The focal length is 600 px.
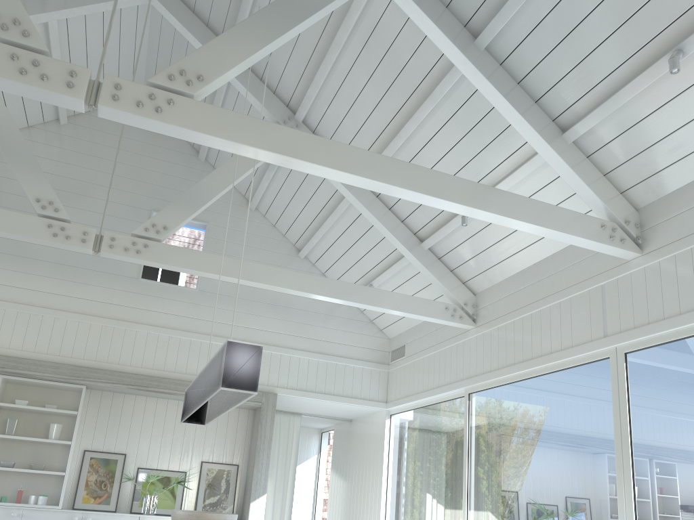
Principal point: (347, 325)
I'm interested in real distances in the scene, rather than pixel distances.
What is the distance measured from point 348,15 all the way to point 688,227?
3.22 metres

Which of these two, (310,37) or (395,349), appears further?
(395,349)

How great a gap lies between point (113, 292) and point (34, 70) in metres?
4.64

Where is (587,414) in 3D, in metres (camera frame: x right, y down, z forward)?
(1.99, 0.74, 4.93)

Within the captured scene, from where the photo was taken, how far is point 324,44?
559 centimetres

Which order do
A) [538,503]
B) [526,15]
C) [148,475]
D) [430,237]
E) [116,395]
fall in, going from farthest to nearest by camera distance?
[116,395] > [148,475] > [430,237] > [538,503] > [526,15]

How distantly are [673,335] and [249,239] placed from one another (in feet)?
18.9

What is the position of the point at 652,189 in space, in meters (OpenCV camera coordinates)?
(2.33, -1.04, 4.56)

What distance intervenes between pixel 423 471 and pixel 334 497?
295 cm

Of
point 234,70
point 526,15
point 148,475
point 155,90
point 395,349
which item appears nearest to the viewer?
point 155,90

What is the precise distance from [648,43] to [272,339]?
18.6 ft

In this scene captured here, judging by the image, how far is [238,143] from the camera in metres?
3.60

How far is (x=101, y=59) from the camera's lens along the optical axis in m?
3.46

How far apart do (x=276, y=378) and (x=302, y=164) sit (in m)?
4.72

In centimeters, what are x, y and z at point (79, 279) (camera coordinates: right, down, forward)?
(-335, -57, 749)

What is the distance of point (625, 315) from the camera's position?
4.70 m

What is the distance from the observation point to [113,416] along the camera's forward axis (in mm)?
7572

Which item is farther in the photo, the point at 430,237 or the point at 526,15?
the point at 430,237

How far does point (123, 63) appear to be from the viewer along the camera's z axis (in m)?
7.52

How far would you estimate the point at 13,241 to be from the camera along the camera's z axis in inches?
288

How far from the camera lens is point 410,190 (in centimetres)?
398

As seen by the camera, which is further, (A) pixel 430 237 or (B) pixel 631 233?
(A) pixel 430 237

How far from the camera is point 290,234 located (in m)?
8.55
